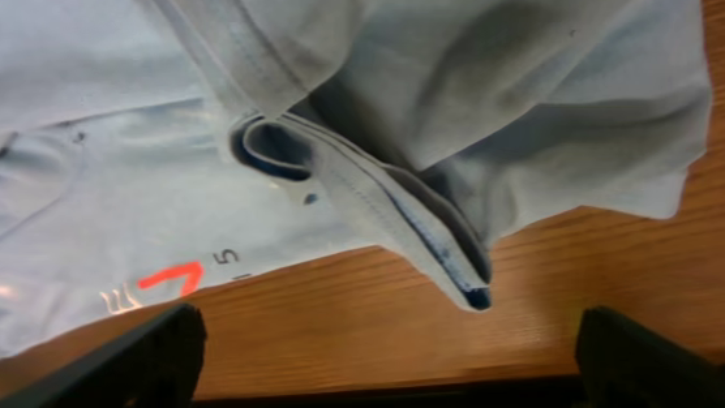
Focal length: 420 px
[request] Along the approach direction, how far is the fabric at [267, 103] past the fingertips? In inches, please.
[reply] 2.6 in
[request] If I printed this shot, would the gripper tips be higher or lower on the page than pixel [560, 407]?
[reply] higher
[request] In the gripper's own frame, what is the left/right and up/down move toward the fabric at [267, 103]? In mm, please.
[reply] 41 mm to the left and 33 mm up
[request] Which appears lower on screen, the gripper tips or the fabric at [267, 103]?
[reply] the gripper tips
